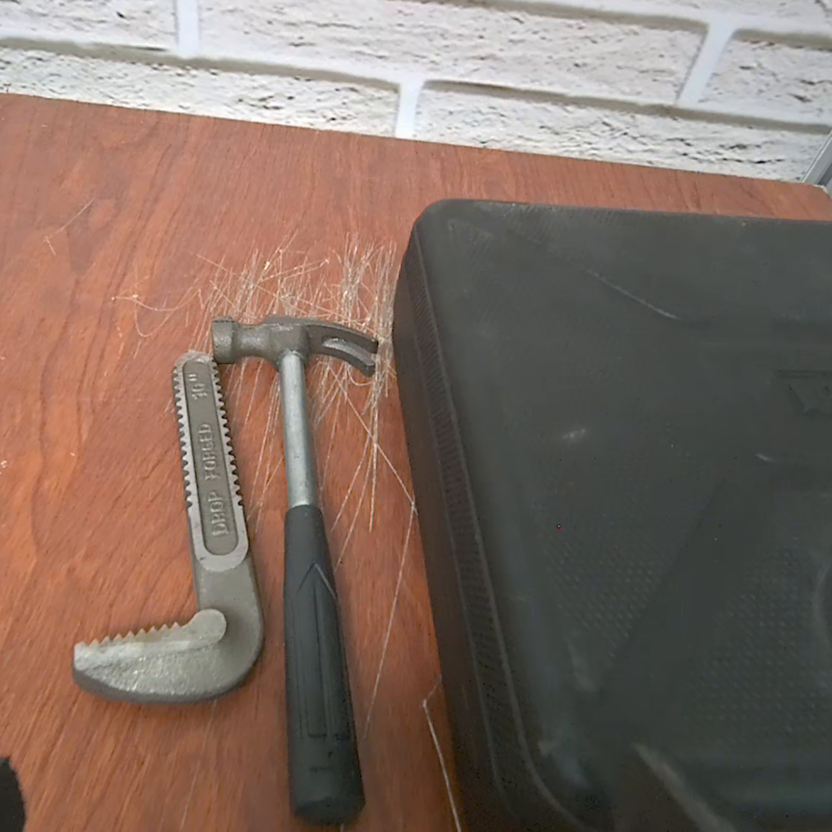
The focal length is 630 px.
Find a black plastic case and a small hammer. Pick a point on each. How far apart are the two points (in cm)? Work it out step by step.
Black plastic case: at (797, 462), depth ≈ 15.5 cm
Small hammer: at (287, 338), depth ≈ 23.8 cm
Gap across the image ≈ 13.7 cm
Depth gap = 23.8 − 15.5 = 8.3 cm
Straight-line distance = √(gap across the image² + depth gap²) = √(13.7² + 8.3²) = 16.0 cm
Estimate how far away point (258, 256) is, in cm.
29.9
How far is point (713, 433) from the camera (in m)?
0.160
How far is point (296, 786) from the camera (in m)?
0.147
